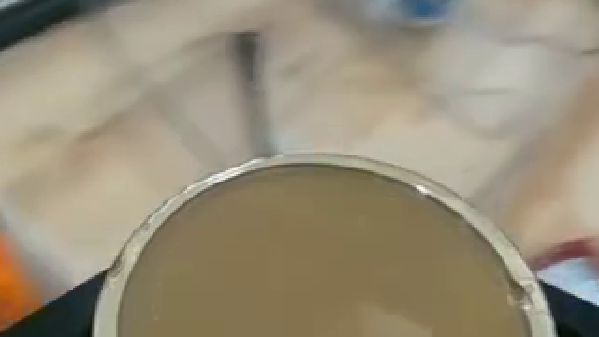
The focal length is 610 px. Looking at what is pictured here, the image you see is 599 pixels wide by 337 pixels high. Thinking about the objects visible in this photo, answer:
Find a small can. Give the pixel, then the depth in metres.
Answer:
[322, 332], 0.079 metres

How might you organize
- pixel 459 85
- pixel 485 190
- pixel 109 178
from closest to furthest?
pixel 109 178 < pixel 485 190 < pixel 459 85

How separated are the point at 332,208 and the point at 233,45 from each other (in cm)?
42.2

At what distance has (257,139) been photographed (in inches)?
17.44

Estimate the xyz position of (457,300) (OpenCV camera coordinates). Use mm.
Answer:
(21, 18, 82)

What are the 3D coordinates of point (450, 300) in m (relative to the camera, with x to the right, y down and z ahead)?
(0.020, 0.018, 0.082)

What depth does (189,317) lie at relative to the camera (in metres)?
0.08

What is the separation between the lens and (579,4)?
2.127ft

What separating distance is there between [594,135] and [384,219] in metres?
0.51

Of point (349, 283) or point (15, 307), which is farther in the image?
point (15, 307)

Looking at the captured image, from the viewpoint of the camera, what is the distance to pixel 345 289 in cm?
8.3

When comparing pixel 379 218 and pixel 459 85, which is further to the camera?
pixel 459 85

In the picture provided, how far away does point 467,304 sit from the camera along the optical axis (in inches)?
3.20

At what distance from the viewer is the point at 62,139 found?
0.40 meters

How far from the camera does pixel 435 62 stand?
54.1 cm

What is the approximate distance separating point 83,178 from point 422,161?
0.25 meters

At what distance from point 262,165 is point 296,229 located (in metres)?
0.01

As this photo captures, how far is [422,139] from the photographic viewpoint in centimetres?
48.3
